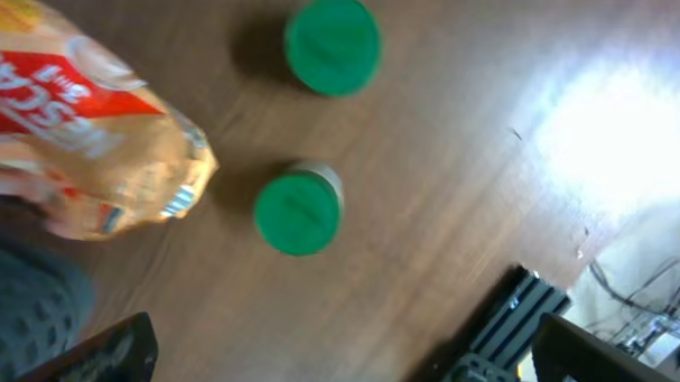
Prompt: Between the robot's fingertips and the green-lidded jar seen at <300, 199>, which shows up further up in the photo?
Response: the green-lidded jar seen at <300, 199>

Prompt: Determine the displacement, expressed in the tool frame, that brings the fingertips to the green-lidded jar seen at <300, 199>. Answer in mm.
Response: left by 38mm, then down by 45mm, then forward by 182mm

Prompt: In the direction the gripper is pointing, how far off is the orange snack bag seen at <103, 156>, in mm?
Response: 141mm

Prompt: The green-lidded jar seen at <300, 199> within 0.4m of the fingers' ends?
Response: yes

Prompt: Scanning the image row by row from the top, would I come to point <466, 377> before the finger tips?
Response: no

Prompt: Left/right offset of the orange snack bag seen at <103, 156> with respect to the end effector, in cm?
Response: left by 15.3cm

